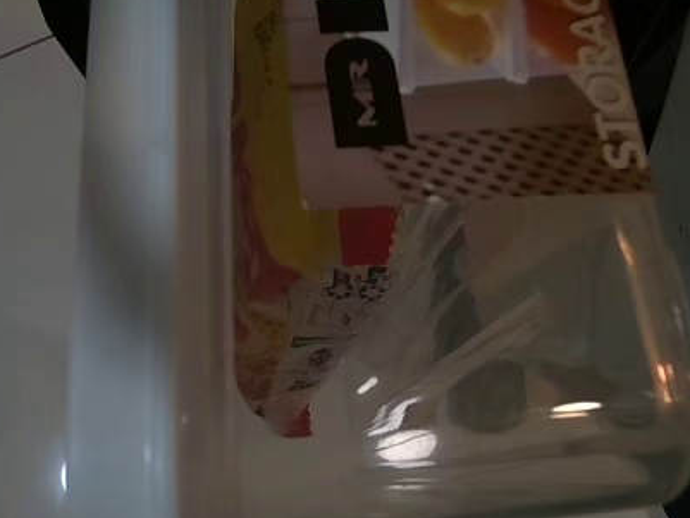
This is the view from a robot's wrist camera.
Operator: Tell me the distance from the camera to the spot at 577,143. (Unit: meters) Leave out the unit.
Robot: 0.066
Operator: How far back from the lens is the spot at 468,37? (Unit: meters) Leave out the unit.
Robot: 0.067
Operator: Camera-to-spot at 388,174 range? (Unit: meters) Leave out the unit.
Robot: 0.062
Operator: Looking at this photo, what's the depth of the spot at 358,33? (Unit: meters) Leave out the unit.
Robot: 0.065
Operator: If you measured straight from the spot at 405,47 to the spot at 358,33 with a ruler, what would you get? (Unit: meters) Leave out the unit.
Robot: 0.005
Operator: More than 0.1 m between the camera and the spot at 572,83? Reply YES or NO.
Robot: NO
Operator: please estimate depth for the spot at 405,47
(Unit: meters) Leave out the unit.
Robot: 0.066
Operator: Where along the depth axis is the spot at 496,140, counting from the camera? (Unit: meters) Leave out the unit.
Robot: 0.065
